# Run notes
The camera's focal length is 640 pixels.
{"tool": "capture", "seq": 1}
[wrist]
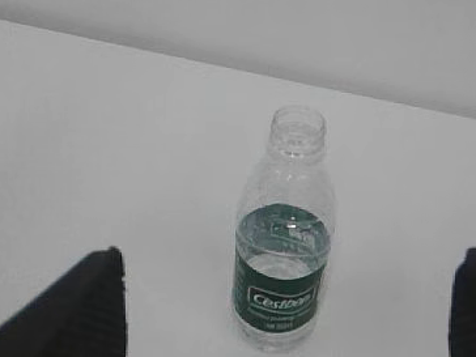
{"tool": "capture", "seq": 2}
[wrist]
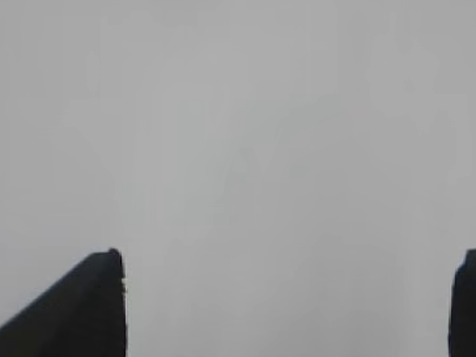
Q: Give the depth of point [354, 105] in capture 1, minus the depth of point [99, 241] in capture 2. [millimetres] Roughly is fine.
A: 271 mm
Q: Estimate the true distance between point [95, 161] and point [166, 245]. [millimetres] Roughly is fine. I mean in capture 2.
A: 76 mm
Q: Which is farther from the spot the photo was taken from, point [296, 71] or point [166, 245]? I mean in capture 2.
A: Point [296, 71]
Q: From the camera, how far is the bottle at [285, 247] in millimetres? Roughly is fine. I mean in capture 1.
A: 370 mm
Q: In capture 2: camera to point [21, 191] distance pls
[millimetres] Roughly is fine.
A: 401 mm
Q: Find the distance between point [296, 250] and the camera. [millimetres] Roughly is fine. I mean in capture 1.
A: 371 mm
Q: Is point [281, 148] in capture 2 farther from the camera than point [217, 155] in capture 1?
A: No
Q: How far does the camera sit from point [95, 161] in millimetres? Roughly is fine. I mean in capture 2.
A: 413 mm
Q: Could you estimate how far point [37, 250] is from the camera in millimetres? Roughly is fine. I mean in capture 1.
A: 510 mm
